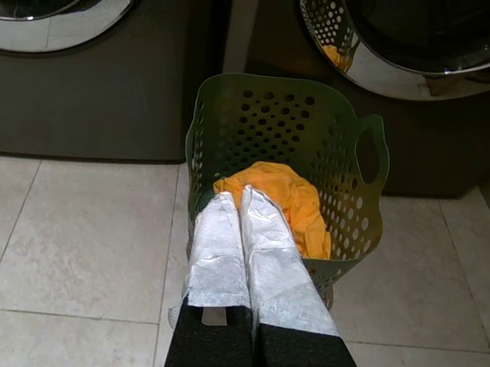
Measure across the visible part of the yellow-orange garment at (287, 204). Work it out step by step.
Real size ≈ 20.4 cm
Edge pixels: (241, 171), (330, 236)
Size in the image = √((330 - 241)² + (236 - 171)²) = 110 px
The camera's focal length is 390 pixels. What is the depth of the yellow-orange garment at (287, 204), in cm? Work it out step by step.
Depth = focal length × real size / size in the image = 390 × 20.4 / 110 = 72.3 cm
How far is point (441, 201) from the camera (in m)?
1.002
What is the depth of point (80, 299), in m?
0.764
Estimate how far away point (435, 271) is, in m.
0.881
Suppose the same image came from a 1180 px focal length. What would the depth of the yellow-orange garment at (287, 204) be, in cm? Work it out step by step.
Depth = focal length × real size / size in the image = 1180 × 20.4 / 110 = 218.8 cm
